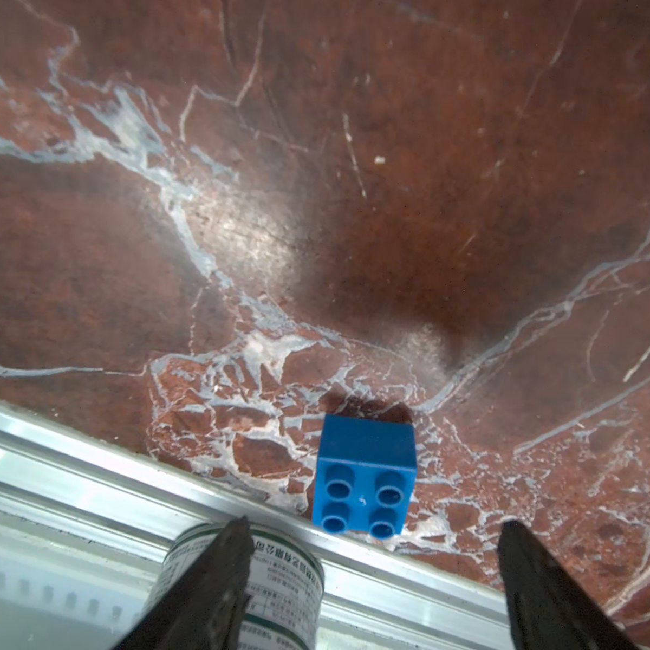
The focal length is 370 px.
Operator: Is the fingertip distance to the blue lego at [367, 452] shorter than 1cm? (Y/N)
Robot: N
